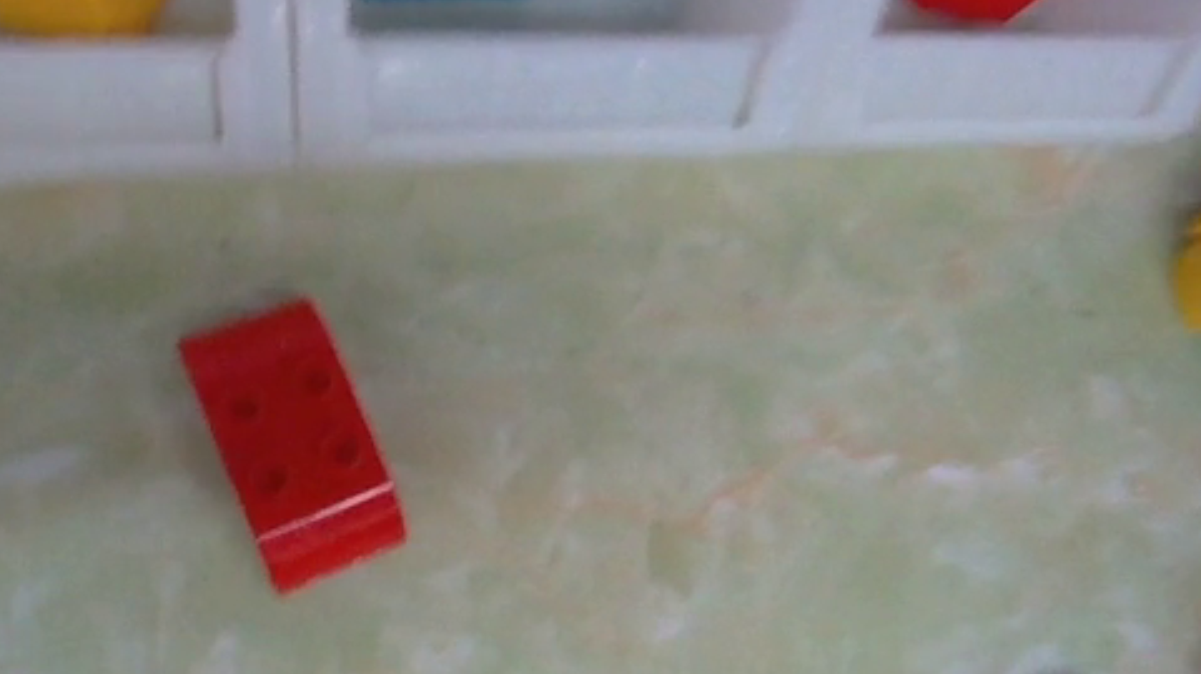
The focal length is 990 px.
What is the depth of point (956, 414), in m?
0.269
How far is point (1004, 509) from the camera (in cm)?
26.6
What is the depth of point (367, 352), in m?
0.239
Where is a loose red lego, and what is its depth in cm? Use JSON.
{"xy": [292, 442], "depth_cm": 21.2}
